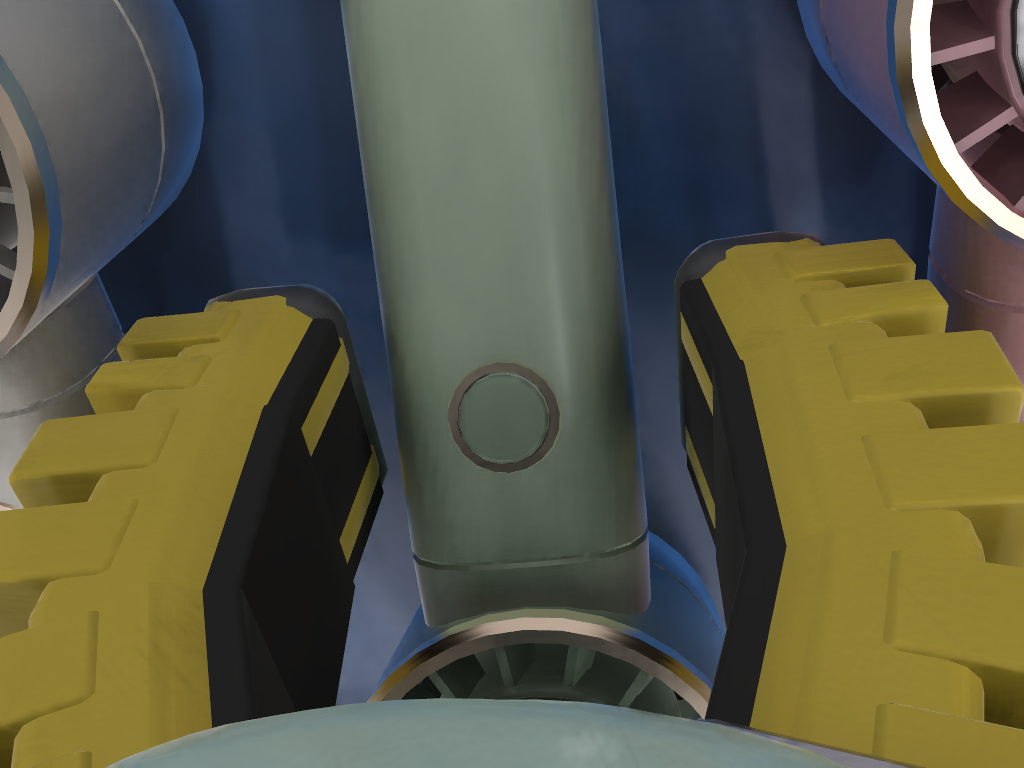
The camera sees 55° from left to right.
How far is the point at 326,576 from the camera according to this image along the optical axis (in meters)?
0.107

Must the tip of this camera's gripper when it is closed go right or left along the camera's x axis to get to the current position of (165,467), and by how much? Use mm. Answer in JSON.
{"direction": "left", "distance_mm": 33}

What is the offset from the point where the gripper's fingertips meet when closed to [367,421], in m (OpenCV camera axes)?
(-0.020, 0.001, 0.009)

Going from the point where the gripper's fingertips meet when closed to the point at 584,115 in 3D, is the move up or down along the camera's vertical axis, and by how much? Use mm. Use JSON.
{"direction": "up", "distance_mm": 35}

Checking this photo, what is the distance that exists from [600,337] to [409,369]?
2.3 centimetres

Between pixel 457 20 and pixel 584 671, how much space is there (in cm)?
7.9

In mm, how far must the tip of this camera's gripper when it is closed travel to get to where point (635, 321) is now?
42

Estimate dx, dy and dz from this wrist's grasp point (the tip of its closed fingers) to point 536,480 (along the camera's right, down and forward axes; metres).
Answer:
(0.002, 0.007, -0.002)

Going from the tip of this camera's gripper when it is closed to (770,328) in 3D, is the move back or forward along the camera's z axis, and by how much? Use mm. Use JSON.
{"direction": "back", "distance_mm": 21}

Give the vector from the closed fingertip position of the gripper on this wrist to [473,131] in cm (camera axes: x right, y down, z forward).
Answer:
(-0.5, -3.3, -0.7)

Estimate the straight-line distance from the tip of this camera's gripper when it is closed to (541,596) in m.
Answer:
0.022

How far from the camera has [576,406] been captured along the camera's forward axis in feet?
0.378

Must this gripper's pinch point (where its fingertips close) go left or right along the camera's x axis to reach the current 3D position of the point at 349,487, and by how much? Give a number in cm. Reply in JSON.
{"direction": "left", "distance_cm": 2.1}

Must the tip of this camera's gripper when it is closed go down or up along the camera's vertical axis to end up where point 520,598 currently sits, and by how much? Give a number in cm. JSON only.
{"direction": "down", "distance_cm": 2.2}

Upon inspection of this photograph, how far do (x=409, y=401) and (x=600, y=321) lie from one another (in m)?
0.025

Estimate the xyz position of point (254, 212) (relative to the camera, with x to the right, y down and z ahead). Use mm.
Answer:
(-40, -27, 153)

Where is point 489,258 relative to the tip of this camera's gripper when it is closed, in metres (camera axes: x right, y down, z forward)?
(-0.003, -0.019, -0.005)

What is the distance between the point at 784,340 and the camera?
0.095 m

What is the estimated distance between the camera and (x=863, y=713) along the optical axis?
0.203ft

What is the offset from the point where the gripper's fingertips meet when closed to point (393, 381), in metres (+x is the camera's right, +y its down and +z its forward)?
(-0.016, -0.004, 0.003)
